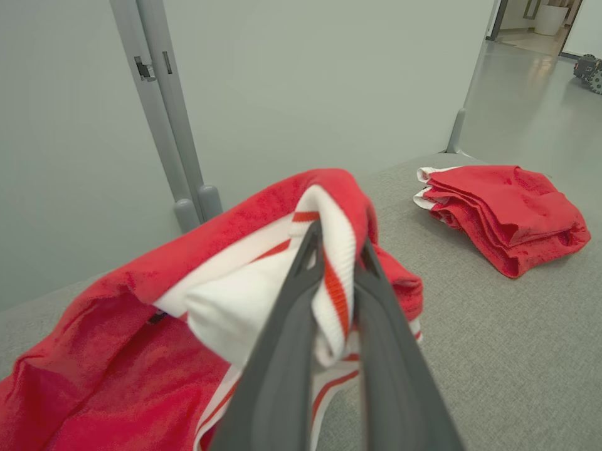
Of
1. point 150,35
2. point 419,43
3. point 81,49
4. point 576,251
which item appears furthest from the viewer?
point 419,43

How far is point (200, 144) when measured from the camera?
0.598 meters

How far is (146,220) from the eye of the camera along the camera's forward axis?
605 mm

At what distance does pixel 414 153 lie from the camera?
1.033 metres

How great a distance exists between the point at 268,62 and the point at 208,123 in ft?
0.536

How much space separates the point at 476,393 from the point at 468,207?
17.5 cm

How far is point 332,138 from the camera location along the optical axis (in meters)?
0.778

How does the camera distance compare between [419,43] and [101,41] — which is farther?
[419,43]

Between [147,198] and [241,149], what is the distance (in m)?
0.204

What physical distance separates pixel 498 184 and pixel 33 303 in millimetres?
515

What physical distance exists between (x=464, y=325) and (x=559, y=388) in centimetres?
7.8

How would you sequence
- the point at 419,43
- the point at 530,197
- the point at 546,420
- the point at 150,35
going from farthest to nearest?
the point at 419,43 → the point at 150,35 → the point at 530,197 → the point at 546,420

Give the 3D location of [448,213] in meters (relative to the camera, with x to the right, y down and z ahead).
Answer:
(0.161, -0.014, 0.321)

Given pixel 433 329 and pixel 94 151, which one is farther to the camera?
pixel 94 151

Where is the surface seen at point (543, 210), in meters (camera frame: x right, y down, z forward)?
(0.261, -0.016, 0.304)

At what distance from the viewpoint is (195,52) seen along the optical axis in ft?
1.663

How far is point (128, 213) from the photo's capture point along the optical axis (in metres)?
0.580

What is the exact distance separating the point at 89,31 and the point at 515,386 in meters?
0.616

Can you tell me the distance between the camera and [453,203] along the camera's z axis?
318 millimetres

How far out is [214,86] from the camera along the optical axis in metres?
0.553

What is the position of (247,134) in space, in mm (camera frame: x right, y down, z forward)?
(-109, -190, 639)

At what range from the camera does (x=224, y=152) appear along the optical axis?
2.084ft

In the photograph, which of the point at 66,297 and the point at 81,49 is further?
the point at 81,49
